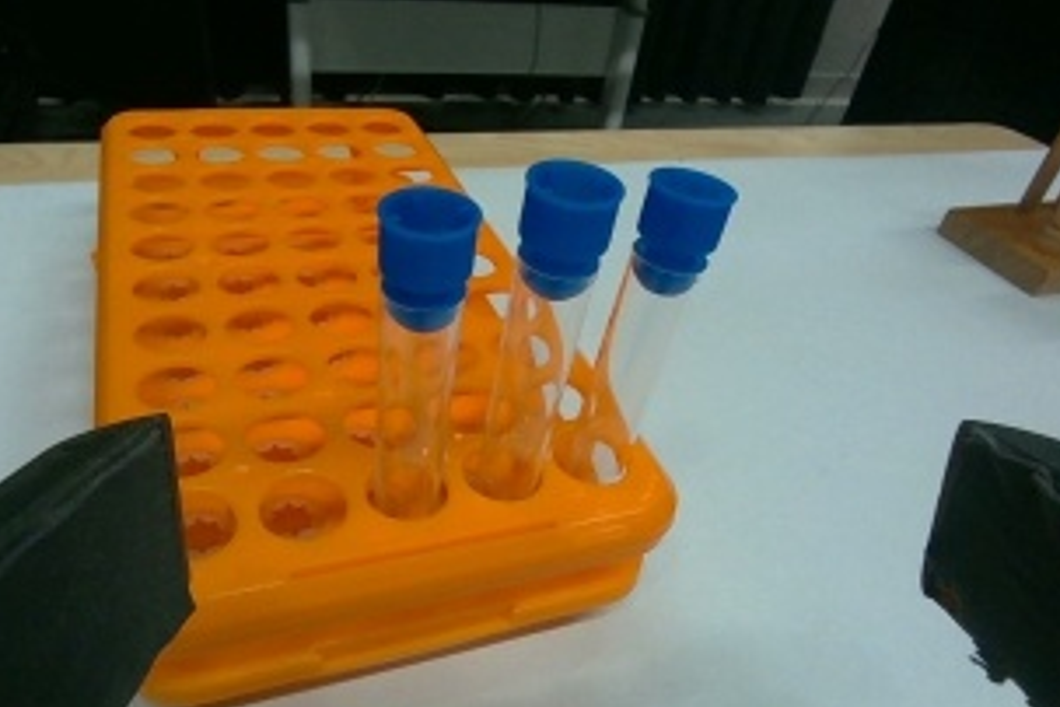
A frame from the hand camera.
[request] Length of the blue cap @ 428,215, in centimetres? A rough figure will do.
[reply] Somewhere around 2 cm.
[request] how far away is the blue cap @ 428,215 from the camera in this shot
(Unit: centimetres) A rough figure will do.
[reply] 12 cm from the camera.
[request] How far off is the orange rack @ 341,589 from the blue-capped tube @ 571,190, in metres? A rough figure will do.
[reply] 0.09 m or so.
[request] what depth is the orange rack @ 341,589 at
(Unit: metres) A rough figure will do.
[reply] The depth is 0.15 m.
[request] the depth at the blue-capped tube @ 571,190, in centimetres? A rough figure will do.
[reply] The depth is 12 cm.
